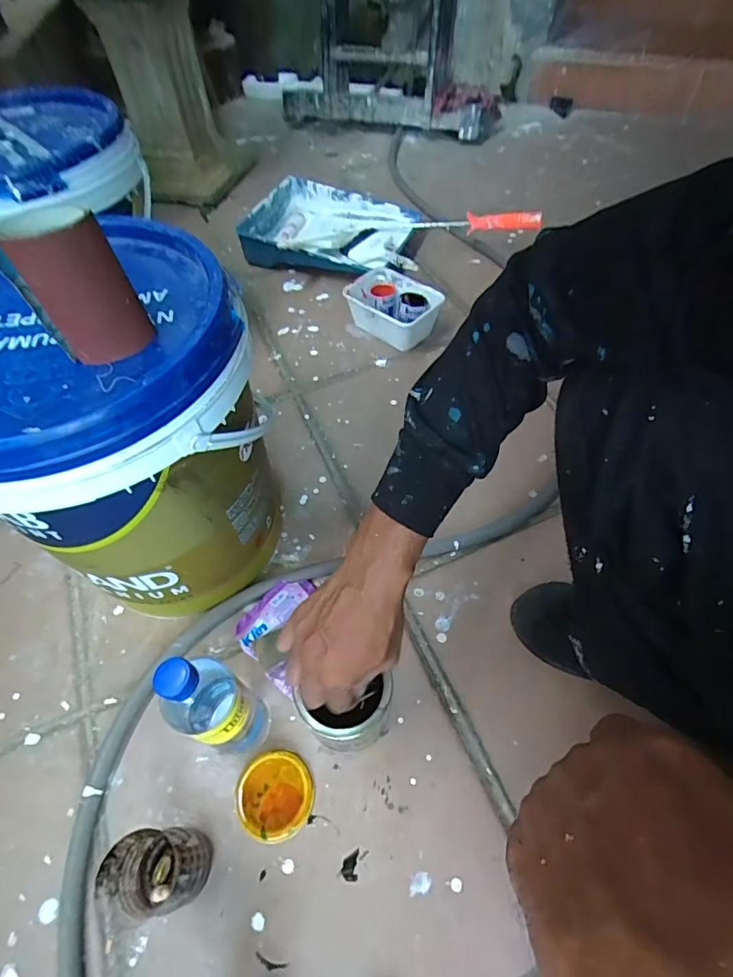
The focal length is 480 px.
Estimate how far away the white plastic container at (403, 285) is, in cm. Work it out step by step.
Edge pixels: (346, 287), (432, 331)
Actual size ~ 18.9 cm
Size in pixels = sqrt((432 - 346)**2 + (331 - 287)**2) = 97 px
Distance from the camera = focal length * actual size / size in pixels = 480 * 18.9 / 97 = 93.5 cm
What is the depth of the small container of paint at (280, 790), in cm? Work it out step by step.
Edge pixels: (276, 749), (276, 843)
Actual size ~ 10.3 cm
Size in pixels = 843 - 749 = 94 px
Distance from the camera = focal length * actual size / size in pixels = 480 * 10.3 / 94 = 52.6 cm
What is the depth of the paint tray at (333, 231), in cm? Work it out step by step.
Edge pixels: (241, 220), (413, 234)
Actual size ~ 40.3 cm
Size in pixels = sqrt((413 - 241)**2 + (234 - 220)**2) = 173 px
Distance from the camera = focal length * actual size / size in pixels = 480 * 40.3 / 173 = 111.8 cm
